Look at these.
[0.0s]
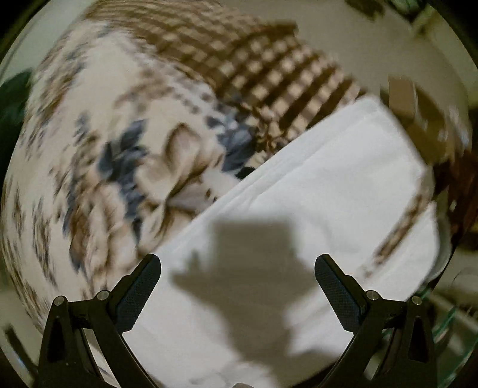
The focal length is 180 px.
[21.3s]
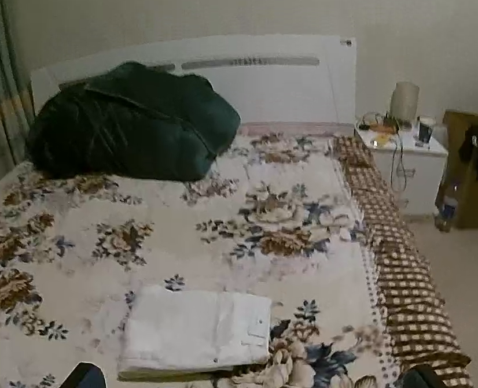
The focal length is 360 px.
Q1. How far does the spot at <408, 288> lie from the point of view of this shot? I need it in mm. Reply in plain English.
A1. Maybe 770 millimeters.

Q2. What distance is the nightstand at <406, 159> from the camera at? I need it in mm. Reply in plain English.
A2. Approximately 1569 millimeters.

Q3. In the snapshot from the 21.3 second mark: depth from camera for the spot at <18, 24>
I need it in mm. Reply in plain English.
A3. I'd say 1561 millimeters.

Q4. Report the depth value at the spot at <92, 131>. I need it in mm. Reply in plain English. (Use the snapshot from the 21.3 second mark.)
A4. The camera is 1290 millimeters from the spot at <92, 131>.

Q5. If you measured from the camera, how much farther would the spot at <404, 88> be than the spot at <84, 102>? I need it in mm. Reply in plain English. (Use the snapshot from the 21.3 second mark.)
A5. 341 millimeters farther.

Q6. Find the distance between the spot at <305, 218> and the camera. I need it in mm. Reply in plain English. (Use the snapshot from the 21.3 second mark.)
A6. The depth is 1048 millimeters.

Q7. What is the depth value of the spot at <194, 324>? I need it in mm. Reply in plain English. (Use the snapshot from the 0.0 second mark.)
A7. Around 226 millimeters.

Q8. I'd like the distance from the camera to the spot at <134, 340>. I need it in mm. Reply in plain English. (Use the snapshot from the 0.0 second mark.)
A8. It's about 231 millimeters away.

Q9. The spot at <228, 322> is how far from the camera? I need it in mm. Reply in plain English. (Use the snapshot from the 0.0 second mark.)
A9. About 225 millimeters.

